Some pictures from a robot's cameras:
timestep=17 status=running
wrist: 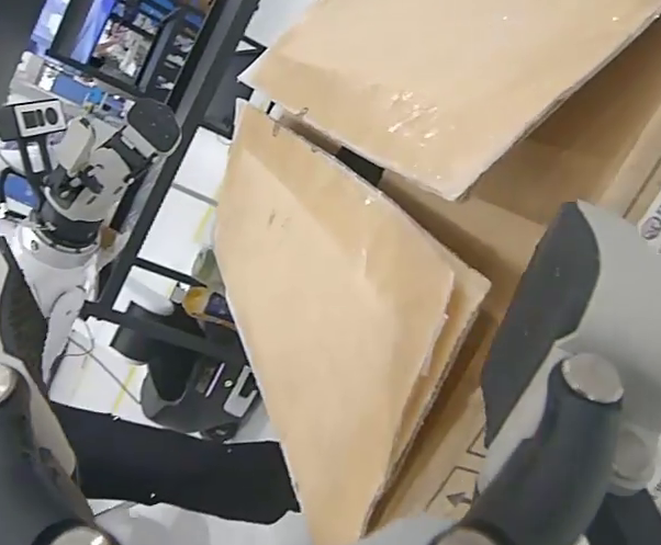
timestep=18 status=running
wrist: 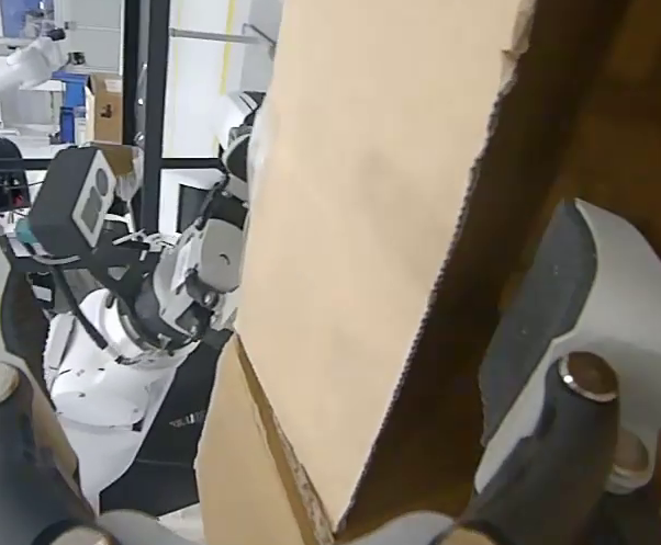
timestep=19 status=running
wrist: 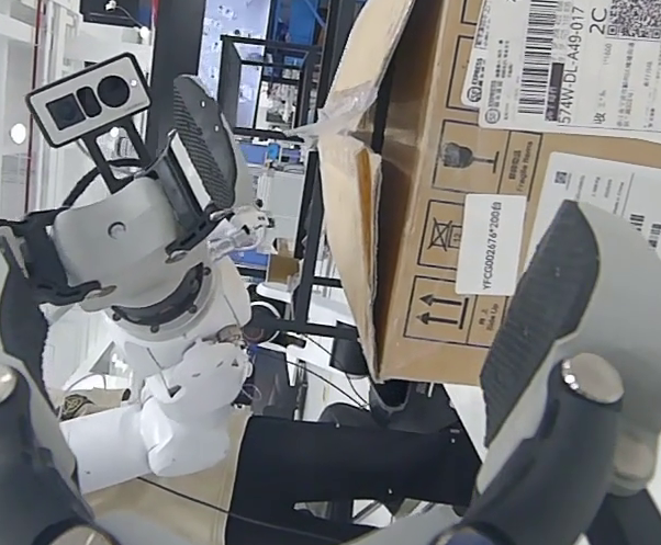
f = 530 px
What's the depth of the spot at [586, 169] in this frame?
~25.5 cm.
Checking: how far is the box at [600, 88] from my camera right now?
~24.2 cm.
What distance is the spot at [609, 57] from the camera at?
~23.7 cm.
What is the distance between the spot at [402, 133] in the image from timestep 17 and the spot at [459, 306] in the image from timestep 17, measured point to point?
~5.9 cm.
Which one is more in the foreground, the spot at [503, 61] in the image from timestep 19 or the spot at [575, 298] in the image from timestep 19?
The spot at [575, 298] in the image from timestep 19.
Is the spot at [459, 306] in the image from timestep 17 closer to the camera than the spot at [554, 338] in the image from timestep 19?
No.
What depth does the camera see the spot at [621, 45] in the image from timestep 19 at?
~23.6 cm.
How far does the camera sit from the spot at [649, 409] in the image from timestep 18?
~8.4 cm.
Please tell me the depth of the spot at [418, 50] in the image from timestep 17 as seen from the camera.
~21.3 cm.
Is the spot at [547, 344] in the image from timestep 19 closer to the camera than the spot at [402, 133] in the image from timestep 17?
Yes.
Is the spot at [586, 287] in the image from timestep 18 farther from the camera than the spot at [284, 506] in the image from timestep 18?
No.
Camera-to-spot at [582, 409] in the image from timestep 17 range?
~7.7 cm.
